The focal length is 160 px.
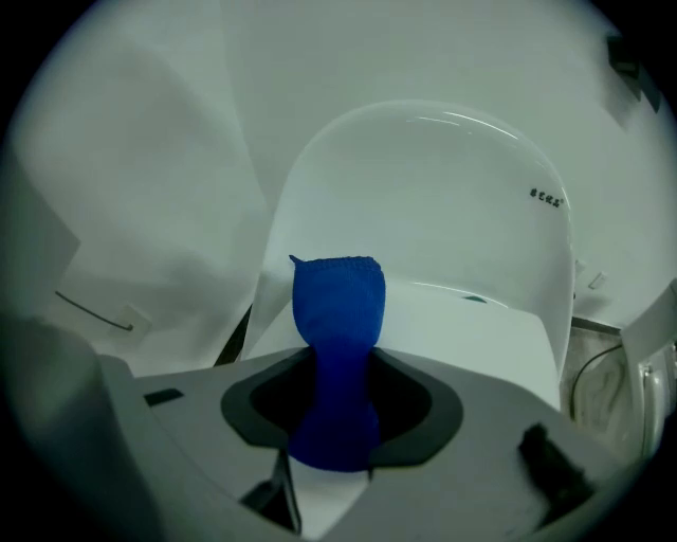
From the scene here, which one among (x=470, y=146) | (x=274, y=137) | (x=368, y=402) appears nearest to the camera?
(x=368, y=402)

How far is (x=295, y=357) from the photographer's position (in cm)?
7.7

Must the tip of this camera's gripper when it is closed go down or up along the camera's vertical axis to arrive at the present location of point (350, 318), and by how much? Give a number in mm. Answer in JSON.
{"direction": "up", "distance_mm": 25}

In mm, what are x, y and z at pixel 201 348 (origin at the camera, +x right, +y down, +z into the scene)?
(-479, 269, 408)

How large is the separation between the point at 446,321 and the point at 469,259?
8.2cm

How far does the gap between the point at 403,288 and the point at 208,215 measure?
546mm

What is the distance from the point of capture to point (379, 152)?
133mm

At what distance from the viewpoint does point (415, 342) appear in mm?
126

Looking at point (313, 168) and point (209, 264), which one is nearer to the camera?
point (313, 168)

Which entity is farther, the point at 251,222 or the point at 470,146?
the point at 251,222

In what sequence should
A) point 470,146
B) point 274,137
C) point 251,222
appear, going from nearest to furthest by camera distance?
1. point 470,146
2. point 274,137
3. point 251,222

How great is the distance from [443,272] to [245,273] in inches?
25.02

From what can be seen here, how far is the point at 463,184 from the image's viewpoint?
0.126m

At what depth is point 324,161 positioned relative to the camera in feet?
0.471

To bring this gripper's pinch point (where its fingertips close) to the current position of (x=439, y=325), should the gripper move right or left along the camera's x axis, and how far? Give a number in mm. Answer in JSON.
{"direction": "right", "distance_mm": 100}

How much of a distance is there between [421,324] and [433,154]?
16.4 centimetres

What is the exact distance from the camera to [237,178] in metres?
0.435

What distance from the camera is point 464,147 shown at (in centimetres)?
10.8

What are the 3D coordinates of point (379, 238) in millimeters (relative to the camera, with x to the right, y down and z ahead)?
(43, -36, 176)

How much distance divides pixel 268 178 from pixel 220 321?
1.777ft

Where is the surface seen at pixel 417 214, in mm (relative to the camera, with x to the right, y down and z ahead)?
(81, -59, 155)

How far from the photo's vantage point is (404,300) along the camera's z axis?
0.491ft

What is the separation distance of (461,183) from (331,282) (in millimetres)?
162

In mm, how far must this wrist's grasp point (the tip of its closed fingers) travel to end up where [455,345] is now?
113

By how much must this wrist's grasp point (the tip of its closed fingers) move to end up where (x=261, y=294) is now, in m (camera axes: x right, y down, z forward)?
(-0.085, -0.025, 0.066)

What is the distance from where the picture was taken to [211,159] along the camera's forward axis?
1.083 feet

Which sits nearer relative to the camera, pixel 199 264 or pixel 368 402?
pixel 368 402
